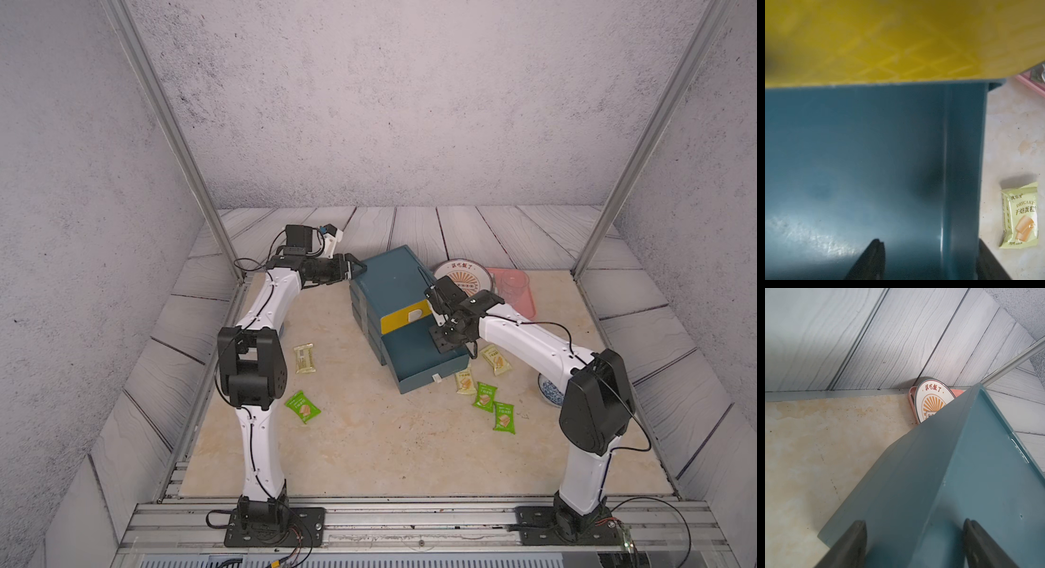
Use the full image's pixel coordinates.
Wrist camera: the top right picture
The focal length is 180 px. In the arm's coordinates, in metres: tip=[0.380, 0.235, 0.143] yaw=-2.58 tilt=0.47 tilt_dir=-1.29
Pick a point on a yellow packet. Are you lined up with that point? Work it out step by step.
Yellow packet: at (1019, 215)
Going straight down, the gripper lands at: (917, 180)
Error right in the image ≈ 0.130 m
Error up in the image ≈ -0.041 m
Image right, in the arm's axes = (cos(yaw), sin(yaw)) = (cos(-2.58), sin(-2.58)) = (-0.846, -0.533)
Image up, in the arm's axes = (-sin(yaw), cos(yaw)) = (0.533, -0.846)
Move = error right × image right + error up × image up = 0.130 × (-0.846, -0.533) + (-0.041) × (0.533, -0.846) = (-0.132, -0.035) m
Goal = tip + move = (0.380, 0.235) + (-0.132, -0.035) = (0.248, 0.200) m
Distance to move = √((-0.132)² + (-0.035)²) = 0.137 m
Lined up (within 0.02 m)? 0.137 ≥ 0.02, so no
